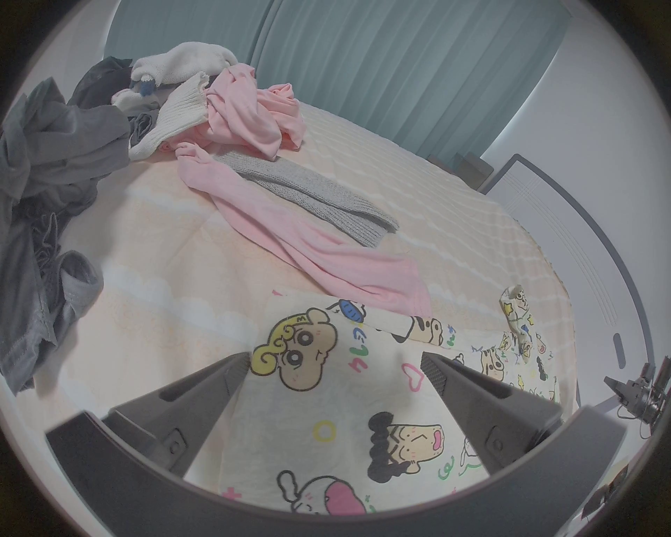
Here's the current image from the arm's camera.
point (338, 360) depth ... 10.2 cm
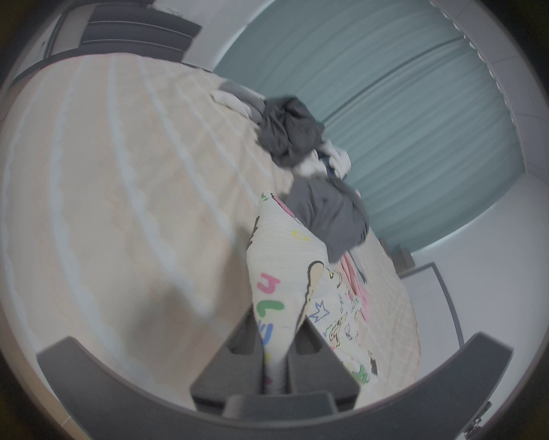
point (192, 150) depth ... 18.6 cm
